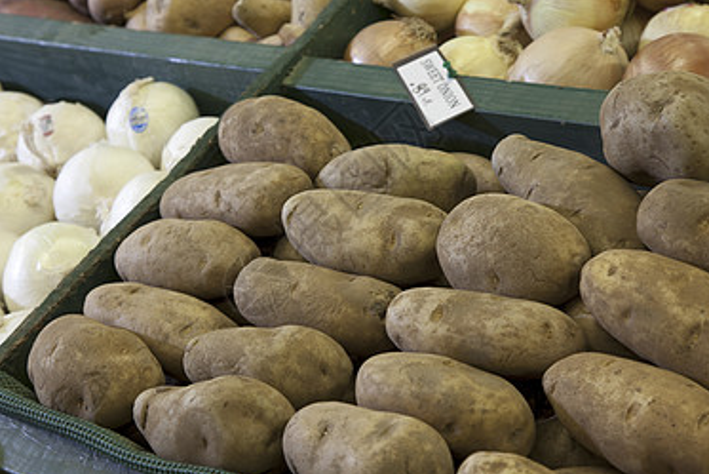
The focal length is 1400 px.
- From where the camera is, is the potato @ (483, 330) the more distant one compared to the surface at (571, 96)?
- No.
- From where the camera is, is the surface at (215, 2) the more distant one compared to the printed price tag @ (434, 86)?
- Yes.
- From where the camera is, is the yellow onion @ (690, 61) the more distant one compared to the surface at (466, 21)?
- No.
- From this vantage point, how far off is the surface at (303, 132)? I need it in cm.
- 101.2 centimeters.
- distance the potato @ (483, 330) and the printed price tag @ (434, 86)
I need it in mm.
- 287 millimeters.
